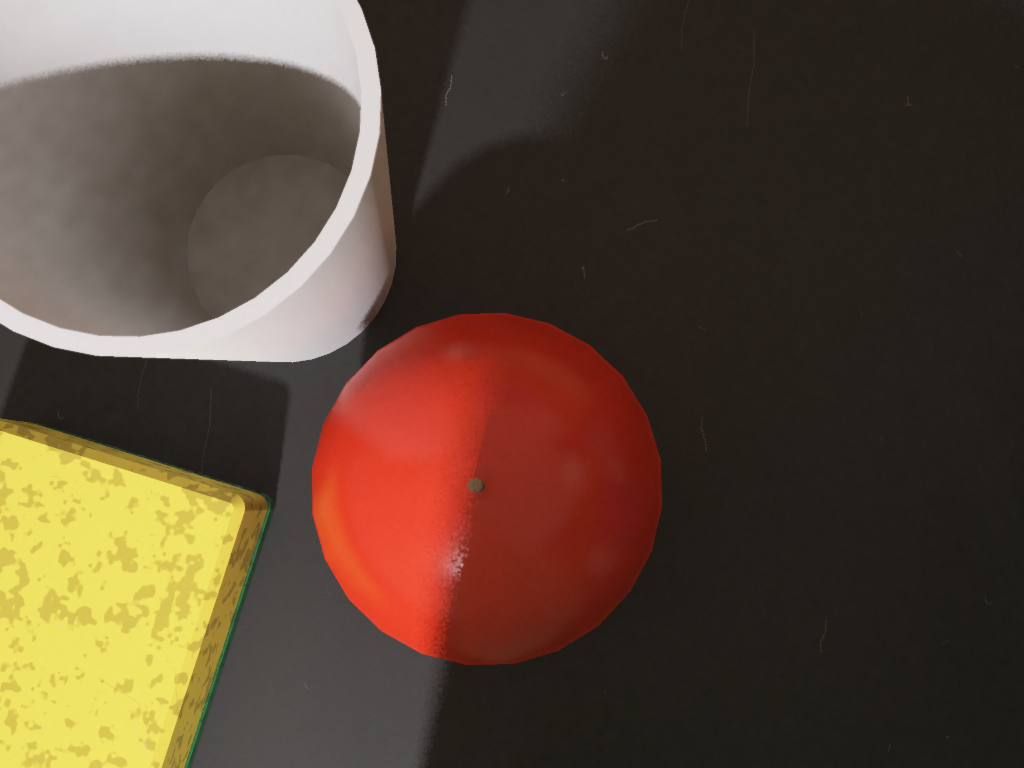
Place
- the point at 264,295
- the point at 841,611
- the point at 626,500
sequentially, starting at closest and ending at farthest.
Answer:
the point at 264,295 < the point at 626,500 < the point at 841,611

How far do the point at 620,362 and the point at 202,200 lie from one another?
109 millimetres

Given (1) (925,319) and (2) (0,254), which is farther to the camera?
(1) (925,319)

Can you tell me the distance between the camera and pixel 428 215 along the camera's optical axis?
0.295m

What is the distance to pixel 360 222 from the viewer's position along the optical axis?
0.629ft

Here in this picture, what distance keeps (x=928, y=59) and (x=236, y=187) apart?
173 millimetres

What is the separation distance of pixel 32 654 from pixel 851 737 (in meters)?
0.186

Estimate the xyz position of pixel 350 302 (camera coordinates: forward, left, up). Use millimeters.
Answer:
(238, 32, 16)

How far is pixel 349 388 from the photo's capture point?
0.243 metres

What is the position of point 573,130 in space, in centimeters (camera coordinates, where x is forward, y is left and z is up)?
(29.6, -1.5, 6.3)

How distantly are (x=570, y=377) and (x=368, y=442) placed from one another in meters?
0.041

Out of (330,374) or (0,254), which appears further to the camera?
(330,374)

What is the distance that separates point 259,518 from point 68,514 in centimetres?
4.1

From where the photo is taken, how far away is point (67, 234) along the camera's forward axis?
232 millimetres

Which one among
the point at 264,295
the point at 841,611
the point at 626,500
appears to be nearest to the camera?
the point at 264,295

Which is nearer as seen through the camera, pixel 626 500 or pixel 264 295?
pixel 264 295

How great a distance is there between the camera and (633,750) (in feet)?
0.926

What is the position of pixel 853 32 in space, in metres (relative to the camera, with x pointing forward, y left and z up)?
(0.297, -0.084, 0.087)

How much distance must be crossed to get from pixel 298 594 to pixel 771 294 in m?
0.135

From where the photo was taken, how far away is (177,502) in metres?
0.259

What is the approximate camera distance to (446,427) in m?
0.224

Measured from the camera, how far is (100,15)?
217 millimetres

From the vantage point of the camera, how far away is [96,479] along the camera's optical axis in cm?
26.0
